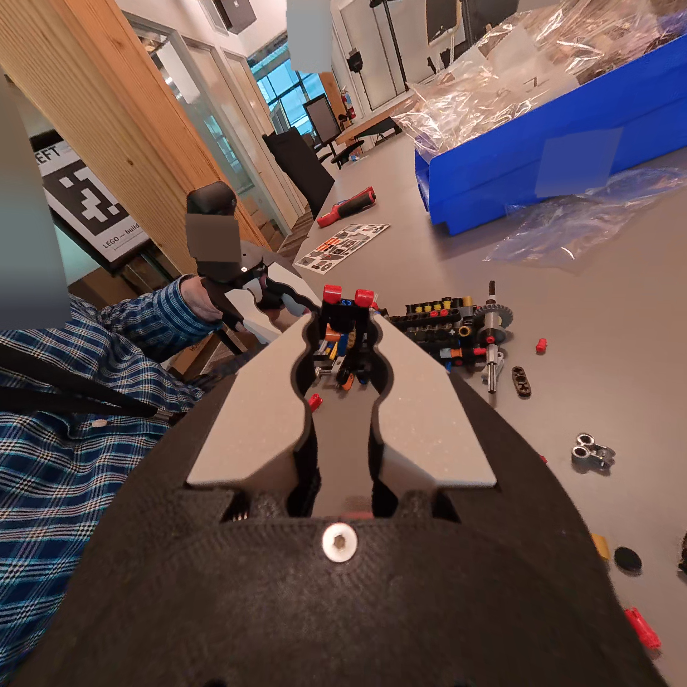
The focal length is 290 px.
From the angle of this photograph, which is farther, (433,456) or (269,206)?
(269,206)

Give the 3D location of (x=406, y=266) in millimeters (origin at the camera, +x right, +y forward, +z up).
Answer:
(85, 390, 105)

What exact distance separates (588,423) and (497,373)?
5.7 cm

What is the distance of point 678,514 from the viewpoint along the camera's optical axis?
12.1cm

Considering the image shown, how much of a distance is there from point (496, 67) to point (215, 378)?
562mm

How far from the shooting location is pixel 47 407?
20.6 centimetres

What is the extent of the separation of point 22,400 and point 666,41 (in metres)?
0.622

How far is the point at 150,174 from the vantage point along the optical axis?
0.578m

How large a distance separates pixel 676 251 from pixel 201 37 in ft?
18.216

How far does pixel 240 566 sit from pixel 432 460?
4.4 cm

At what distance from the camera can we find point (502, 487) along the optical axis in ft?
0.204

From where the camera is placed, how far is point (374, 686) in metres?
0.036

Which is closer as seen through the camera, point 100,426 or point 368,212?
point 100,426

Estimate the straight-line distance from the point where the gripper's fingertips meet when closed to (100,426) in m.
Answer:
0.229

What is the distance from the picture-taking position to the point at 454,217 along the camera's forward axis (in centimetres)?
37.0

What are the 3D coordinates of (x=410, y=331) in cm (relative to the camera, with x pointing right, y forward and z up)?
(5.4, 23.2, 1.0)

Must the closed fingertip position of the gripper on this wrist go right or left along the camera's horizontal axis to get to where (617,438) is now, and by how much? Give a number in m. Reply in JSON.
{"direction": "right", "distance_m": 0.141}

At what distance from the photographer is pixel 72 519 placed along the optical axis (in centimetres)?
19.0

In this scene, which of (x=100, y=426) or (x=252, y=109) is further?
(x=252, y=109)

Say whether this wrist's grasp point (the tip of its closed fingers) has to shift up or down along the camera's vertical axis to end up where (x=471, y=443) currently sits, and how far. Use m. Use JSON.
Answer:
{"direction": "down", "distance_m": 0.040}

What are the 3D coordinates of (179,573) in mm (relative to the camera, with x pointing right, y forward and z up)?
(-26, 45, -36)

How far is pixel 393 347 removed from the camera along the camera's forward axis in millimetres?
106

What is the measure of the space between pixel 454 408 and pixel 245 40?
716.3 cm

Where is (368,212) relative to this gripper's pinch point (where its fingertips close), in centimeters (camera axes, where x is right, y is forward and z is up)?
(5.6, 50.5, 28.3)

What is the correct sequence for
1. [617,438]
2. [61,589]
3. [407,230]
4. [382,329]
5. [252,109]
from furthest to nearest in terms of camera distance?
[252,109]
[407,230]
[61,589]
[617,438]
[382,329]

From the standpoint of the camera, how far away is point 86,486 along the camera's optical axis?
0.205m

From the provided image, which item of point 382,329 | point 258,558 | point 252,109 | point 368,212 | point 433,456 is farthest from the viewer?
point 252,109
